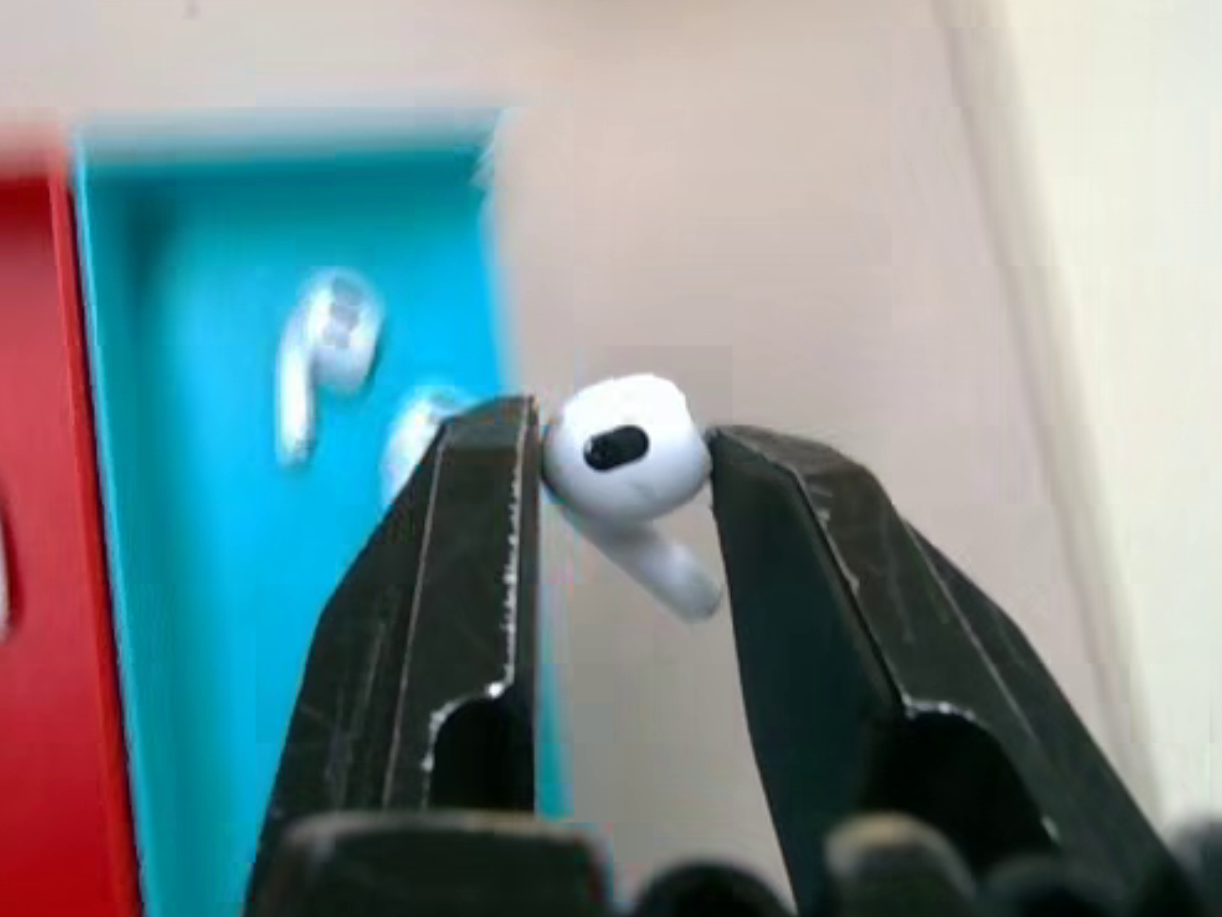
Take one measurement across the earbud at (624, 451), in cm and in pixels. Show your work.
True size ≈ 2.2 cm
Edge pixels: (618, 379), (636, 580)
Size in pixels = √((636 - 618)² + (580 - 379)²) = 202 px
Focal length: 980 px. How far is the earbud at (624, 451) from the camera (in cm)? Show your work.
Distance = focal length × true size / size in pixels = 980 × 2.2 / 202 = 10.7 cm
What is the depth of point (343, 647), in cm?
6.4
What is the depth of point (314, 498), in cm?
17.5
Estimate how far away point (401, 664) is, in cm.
6.3
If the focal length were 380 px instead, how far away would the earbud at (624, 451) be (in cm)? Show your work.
Distance = focal length × true size / size in pixels = 380 × 2.2 / 202 = 4.1 cm
